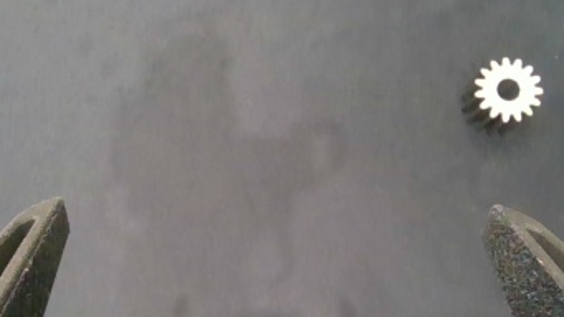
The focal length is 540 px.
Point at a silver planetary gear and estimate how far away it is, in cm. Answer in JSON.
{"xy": [505, 99], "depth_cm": 33.6}
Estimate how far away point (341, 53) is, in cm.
36.8
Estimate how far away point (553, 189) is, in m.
0.353
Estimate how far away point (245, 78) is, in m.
0.369
